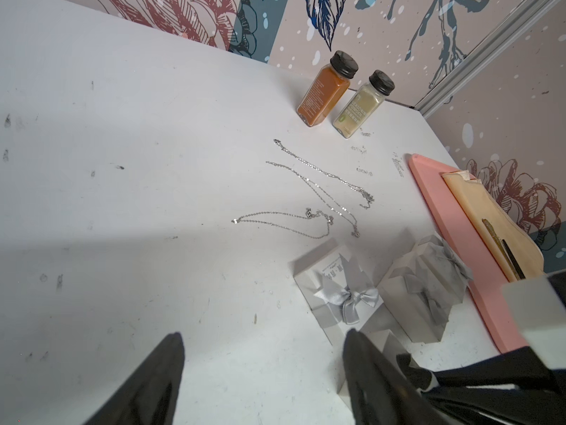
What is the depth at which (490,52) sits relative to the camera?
66.6 cm

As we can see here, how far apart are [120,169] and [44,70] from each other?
0.459 ft

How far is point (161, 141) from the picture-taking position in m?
0.264

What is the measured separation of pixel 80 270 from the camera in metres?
0.174

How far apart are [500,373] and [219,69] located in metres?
0.459

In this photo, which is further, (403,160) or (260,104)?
(403,160)

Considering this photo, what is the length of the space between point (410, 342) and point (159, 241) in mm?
310

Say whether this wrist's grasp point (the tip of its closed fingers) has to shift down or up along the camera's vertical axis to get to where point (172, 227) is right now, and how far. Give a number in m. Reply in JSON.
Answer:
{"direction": "up", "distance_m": 0.035}

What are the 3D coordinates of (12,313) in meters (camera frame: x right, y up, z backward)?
(-0.181, -0.063, -0.145)

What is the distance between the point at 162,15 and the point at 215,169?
28.7cm

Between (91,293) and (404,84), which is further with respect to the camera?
(404,84)

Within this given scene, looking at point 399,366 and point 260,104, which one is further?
point 260,104

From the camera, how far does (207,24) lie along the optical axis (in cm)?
40.2

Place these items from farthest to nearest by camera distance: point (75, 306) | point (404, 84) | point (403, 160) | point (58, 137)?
point (404, 84) > point (403, 160) > point (58, 137) > point (75, 306)

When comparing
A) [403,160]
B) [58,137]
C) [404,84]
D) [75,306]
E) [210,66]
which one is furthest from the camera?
[404,84]

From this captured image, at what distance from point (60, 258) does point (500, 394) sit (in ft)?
1.067

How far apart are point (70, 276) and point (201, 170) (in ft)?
0.503

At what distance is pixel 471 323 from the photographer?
38.2 centimetres

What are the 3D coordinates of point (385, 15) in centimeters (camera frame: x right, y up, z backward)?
(21.4, 39.1, -51.8)

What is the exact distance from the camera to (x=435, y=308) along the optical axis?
0.293m

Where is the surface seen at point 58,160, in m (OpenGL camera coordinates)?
(-0.206, 0.045, -0.200)

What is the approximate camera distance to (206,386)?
7.17 inches

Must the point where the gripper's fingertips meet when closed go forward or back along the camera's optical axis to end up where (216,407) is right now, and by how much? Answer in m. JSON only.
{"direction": "forward", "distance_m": 0.084}

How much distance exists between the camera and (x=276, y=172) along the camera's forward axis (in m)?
0.332

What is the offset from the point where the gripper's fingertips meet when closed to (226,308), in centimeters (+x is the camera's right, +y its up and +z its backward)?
(-4.5, -3.3, -12.0)

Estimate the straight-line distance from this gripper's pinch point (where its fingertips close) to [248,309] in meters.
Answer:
0.138

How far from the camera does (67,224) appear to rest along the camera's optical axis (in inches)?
7.18
